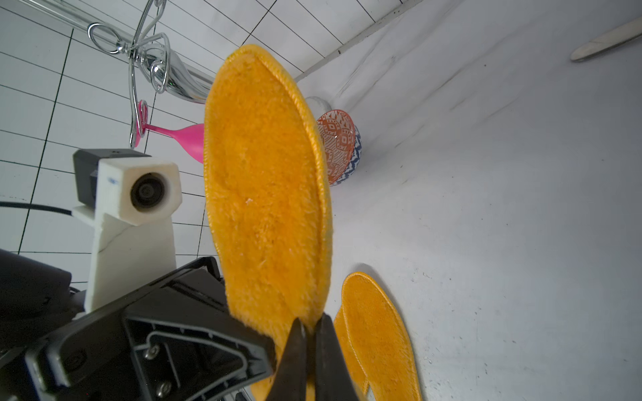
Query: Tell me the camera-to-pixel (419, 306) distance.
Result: 0.265 m.
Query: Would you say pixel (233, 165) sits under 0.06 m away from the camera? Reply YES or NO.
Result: NO.
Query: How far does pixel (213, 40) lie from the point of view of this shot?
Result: 0.535 m.
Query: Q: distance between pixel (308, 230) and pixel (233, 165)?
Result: 0.056 m.
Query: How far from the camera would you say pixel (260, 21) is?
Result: 0.465 m.
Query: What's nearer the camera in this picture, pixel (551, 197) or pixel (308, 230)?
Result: Pixel (308, 230).
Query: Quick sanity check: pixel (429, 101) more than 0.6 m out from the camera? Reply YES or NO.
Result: NO.
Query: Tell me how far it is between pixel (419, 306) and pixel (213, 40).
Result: 0.653 m.
